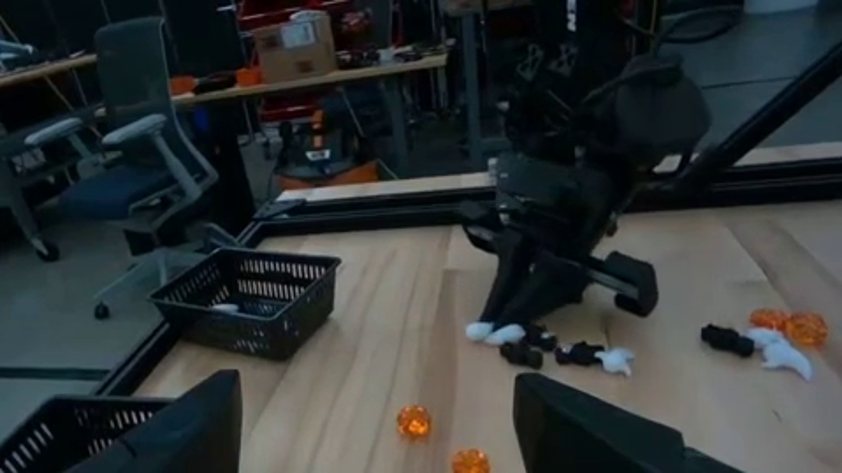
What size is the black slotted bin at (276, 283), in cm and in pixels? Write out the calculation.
Actual span ≈ 16.7 cm
Edge pixels: (153, 295), (330, 310)
Apparent span = √((330 − 153)² + (310 − 295)²) = 178 px
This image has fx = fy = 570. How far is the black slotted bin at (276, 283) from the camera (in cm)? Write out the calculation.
Distance = focal length × actual span ÷ apparent span = 570 × 16.7 ÷ 178 = 53.5 cm
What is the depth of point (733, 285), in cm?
47.8
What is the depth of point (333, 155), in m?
2.465
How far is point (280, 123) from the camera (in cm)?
308.2
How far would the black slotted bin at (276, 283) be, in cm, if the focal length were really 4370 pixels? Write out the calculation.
Distance = focal length × actual span ÷ apparent span = 4370 × 16.7 ÷ 178 = 410.0 cm
